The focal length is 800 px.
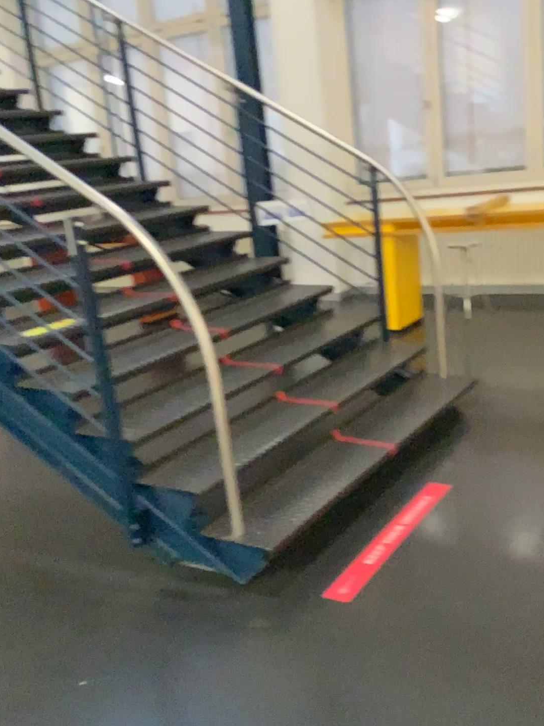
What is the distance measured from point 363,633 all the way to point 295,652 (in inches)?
9.0

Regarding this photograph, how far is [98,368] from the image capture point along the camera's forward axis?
9.67 ft

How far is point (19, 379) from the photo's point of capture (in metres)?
3.32

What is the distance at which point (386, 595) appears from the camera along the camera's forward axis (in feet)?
8.87

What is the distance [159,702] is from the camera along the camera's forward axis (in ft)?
7.55

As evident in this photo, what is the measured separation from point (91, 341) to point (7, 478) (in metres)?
1.65

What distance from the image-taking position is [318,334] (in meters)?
4.49

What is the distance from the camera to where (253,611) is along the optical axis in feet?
8.89

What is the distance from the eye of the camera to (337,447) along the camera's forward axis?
3591 millimetres

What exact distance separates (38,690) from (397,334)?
120 inches

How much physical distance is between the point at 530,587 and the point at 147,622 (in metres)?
1.30

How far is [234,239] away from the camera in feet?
16.0

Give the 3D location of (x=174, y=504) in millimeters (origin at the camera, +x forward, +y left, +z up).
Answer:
(3002, 370, -537)

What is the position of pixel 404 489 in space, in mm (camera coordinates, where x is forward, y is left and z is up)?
(3499, -588, -558)

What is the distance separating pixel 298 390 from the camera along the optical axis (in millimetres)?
3957

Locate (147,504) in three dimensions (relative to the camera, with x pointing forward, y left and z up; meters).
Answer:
(3.05, 0.48, -0.55)

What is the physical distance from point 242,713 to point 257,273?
2.90 metres
